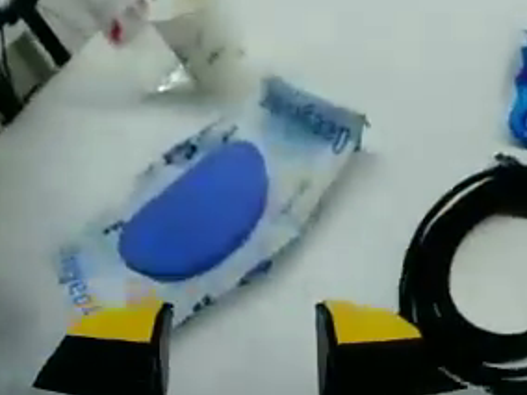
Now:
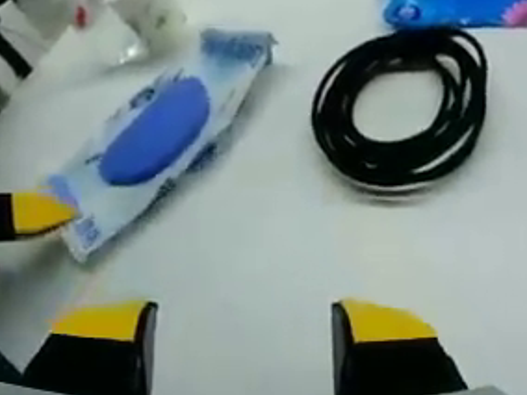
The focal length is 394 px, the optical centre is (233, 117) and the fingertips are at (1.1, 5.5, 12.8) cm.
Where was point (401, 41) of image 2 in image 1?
out of view
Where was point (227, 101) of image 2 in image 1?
[295, 196]
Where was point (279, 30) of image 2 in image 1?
[371, 106]
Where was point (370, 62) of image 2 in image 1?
[486, 199]
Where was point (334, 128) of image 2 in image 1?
[423, 296]
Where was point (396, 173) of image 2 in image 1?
[500, 378]
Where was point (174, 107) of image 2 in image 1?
[222, 182]
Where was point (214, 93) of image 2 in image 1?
[276, 174]
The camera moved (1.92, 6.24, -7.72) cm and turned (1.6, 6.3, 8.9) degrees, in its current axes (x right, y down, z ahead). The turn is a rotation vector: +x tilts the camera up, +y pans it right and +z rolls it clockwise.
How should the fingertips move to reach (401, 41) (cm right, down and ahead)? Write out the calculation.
Match in image 1: out of view, so can't triangulate
Depth ≈ 23.9 cm
Right of the camera ≈ 11.0 cm
Down from the camera ≈ -5.0 cm
From the fingertips = (right, down, depth) − fingertips = (11.0, -5.0, 23.9) − (1.1, 5.5, 12.8) = (9.9, -10.5, 11.1) cm
Between the fingers? no
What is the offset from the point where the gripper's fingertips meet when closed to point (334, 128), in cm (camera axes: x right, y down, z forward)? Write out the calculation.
Match in image 1: (423, 296)
Lens distortion: too large to triangulate
Depth ≈ 22.8 cm
Right of the camera ≈ 6.0 cm
Down from the camera ≈ 0.7 cm
From the fingertips = (right, down, depth) − fingertips = (6.0, 0.7, 22.8) − (1.1, 5.5, 12.8) = (4.9, -4.8, 10.0) cm
Between the fingers? no
